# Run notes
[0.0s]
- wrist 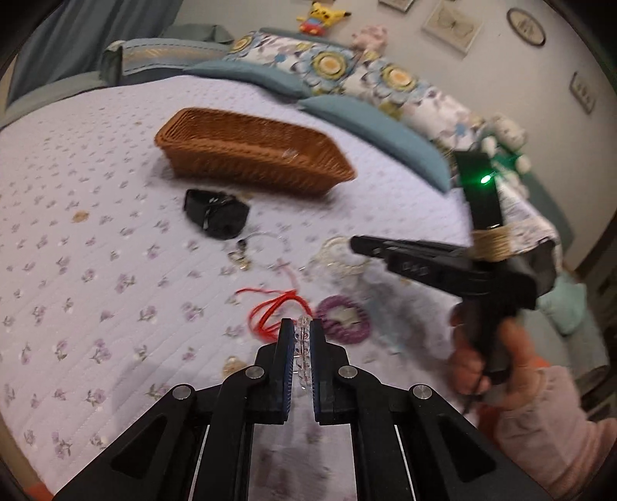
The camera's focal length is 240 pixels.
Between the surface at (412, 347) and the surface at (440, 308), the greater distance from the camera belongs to the surface at (440, 308).
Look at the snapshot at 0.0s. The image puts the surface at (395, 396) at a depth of 6.4 centimeters.
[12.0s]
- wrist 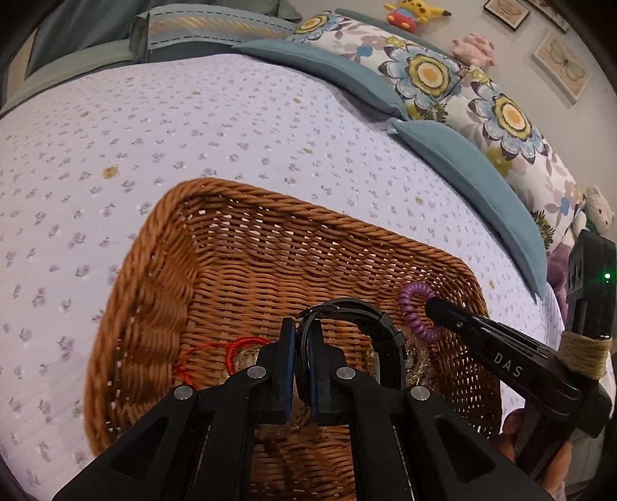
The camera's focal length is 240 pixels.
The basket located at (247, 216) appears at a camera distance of 15.9 centimeters.
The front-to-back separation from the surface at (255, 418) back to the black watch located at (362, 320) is 5.6 centimeters.
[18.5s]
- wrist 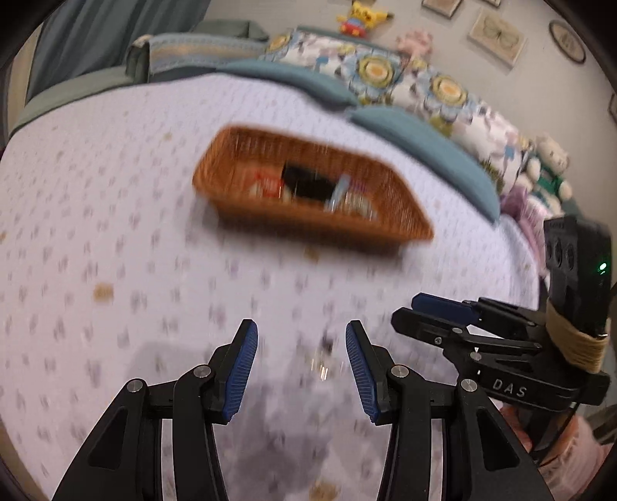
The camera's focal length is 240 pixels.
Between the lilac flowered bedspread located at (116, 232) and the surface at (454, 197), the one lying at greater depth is the surface at (454, 197).
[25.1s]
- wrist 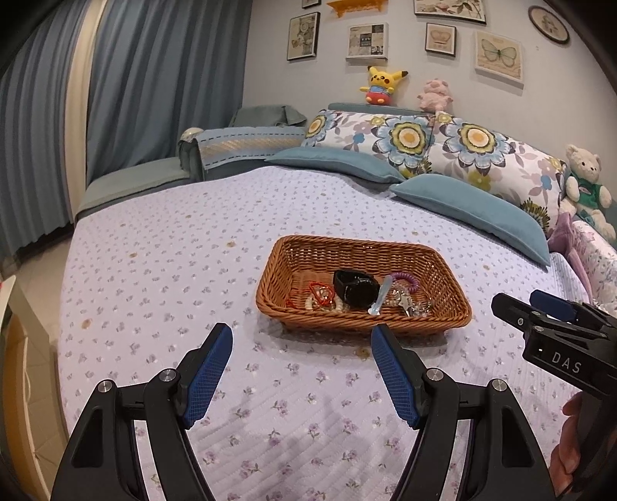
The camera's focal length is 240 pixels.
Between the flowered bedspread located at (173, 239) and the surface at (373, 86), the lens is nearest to the flowered bedspread located at (173, 239).
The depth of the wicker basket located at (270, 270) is 32.6 centimeters.
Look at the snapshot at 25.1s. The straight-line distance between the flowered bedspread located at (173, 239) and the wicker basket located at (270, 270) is 31.2 centimeters.
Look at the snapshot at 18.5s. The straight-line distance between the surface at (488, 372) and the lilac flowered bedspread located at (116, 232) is 31.2 centimeters.
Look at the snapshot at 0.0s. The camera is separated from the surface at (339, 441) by 13.0 centimeters.
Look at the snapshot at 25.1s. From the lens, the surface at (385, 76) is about 98.0 centimeters away.
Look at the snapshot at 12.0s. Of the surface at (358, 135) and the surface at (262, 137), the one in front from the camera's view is the surface at (262, 137).
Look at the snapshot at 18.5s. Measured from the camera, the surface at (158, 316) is 15.9 centimeters away.
